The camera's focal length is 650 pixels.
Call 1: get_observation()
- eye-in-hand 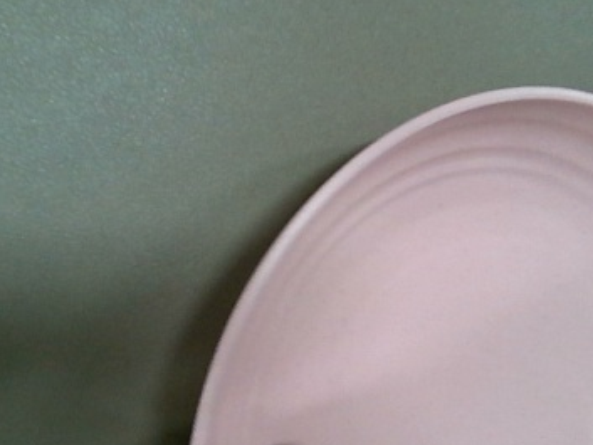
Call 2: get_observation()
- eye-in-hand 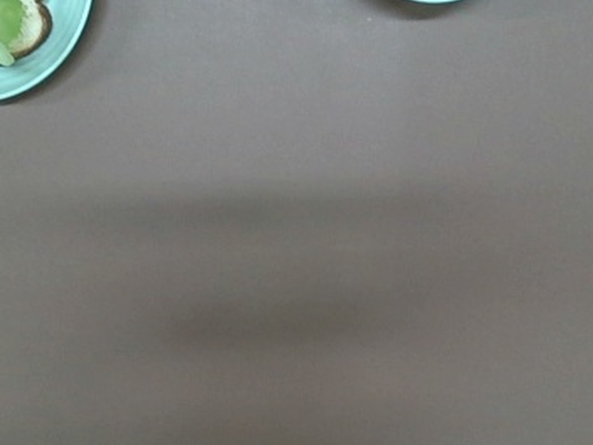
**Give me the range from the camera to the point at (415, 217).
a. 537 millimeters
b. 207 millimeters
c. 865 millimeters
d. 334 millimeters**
a.

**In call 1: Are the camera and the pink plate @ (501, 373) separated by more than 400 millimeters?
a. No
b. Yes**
a.

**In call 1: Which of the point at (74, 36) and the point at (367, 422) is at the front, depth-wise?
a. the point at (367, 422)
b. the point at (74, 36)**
b.

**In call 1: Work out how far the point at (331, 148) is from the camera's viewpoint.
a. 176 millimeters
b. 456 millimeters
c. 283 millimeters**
a.

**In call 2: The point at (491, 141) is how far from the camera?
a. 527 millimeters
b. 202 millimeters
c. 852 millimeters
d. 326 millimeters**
a.

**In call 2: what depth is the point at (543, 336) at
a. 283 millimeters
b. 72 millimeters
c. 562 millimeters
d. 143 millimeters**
c.

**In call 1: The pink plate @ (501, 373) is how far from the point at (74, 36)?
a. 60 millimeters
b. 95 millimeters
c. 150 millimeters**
c.

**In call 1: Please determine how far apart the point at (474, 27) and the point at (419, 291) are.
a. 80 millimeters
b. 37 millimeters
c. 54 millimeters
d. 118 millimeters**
a.

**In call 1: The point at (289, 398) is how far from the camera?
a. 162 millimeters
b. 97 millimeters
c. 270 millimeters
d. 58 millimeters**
a.

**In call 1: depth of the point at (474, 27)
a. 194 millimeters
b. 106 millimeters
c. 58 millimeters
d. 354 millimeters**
a.

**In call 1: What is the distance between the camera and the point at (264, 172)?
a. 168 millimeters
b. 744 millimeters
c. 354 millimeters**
a.

